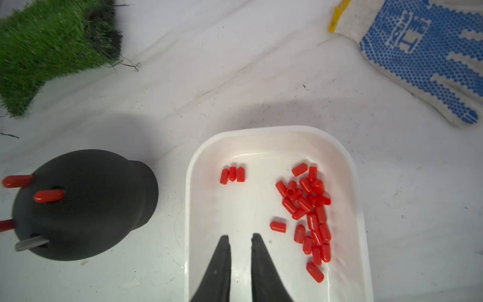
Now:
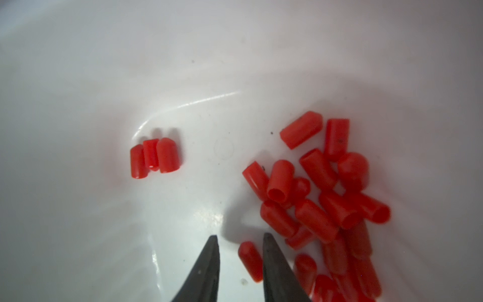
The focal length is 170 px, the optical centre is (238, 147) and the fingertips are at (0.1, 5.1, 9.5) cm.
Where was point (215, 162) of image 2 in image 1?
[262, 180]
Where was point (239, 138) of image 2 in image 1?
[273, 170]
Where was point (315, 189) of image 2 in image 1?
[305, 193]
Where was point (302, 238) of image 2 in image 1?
[299, 214]
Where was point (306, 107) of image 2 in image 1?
[301, 161]
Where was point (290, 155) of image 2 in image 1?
[295, 179]
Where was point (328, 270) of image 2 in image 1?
[310, 229]
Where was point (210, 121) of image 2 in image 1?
[260, 162]
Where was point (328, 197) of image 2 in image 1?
[309, 196]
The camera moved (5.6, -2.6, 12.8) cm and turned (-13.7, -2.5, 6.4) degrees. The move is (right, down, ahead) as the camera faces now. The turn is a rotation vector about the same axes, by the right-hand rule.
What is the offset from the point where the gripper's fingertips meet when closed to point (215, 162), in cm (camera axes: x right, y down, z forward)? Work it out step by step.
In image 1: (262, 180)
Lens distortion: small
With the camera's turn undone = (262, 180) rotated by (13.7, 2.5, -6.4) degrees = (270, 136)
Parallax in x = 270 − 215 = 55 px
Pixels from centre = 270 − 238 = 32 px
Depth = (focal length × move right − pixels from centre × move ahead) ÷ parallax = (170 × 5.6 − 32 × 12.8) ÷ 55 = (952 − 409.6) ÷ 55 = 542.4 ÷ 55 = 9.9 cm
Right of the camera = (x − centre x) × depth ÷ focal length = (215 − 238) × 9.9 ÷ 170 = -1.3 cm
Down from the camera = (y − centre y) × depth ÷ focal length = (162 − 147) × 9.9 ÷ 170 = 0.9 cm
Offset = (right, down, depth) − fingertips = (-1.3, 0.9, 9.9) − (0.1, 5.1, 9.5) = (-1.4, -4.2, 0.4) cm
Between the fingers? no
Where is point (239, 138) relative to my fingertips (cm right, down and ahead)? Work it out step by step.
In image 1: (273, 170)
Lens distortion: small
With the camera's turn undone = (273, 170) rotated by (13.7, 2.5, -6.4) degrees = (281, 125)
Parallax in x = 281 − 239 = 42 px
Pixels from centre = 281 − 238 = 43 px
Depth = (focal length × move right − pixels from centre × move ahead) ÷ parallax = (170 × 5.6 − 43 × 12.8) ÷ 42 = (952 − 550.4) ÷ 42 = 401.6 ÷ 42 = 9.6 cm
Right of the camera = (x − centre x) × depth ÷ focal length = (239 − 238) × 9.6 ÷ 170 = 0.1 cm
Down from the camera = (y − centre y) × depth ÷ focal length = (138 − 147) × 9.6 ÷ 170 = -0.5 cm
Offset = (right, down, depth) − fingertips = (0.1, -0.5, 9.6) − (0.1, 5.1, 9.5) = (0.0, -5.6, 0.1) cm
Between the fingers? no
